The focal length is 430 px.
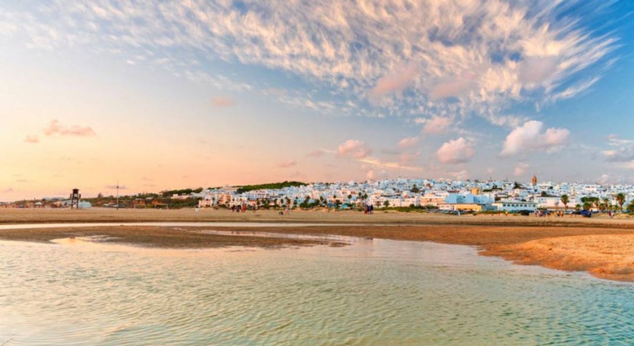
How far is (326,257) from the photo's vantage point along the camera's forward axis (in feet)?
71.1

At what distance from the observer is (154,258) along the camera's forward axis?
66.2 feet

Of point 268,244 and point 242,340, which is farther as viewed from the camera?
point 268,244

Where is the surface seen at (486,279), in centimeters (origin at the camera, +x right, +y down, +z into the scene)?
(620, 388, 1572)

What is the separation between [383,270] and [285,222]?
141 ft

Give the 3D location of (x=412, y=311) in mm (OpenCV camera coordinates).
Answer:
(2423, 3505, 10891)

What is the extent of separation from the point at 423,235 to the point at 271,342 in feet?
108

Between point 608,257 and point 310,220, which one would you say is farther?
point 310,220

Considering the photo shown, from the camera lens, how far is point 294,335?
872 cm

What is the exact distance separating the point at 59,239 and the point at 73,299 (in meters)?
20.8

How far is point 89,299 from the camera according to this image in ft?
37.9

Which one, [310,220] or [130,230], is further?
[310,220]

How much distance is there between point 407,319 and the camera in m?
10.1

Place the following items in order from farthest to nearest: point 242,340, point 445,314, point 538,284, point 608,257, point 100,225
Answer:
point 100,225
point 608,257
point 538,284
point 445,314
point 242,340

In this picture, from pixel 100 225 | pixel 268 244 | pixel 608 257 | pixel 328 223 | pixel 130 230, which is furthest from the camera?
pixel 328 223

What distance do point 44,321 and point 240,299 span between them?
4604 millimetres

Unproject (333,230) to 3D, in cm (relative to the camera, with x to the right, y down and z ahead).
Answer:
(168, 589, 4397)

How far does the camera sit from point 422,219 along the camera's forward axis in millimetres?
78938

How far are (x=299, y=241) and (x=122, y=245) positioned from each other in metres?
11.5

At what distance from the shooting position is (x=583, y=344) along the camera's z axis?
8.41 metres

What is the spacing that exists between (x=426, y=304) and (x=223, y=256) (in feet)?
39.7

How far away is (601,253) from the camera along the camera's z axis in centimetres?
2145

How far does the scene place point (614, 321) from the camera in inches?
398
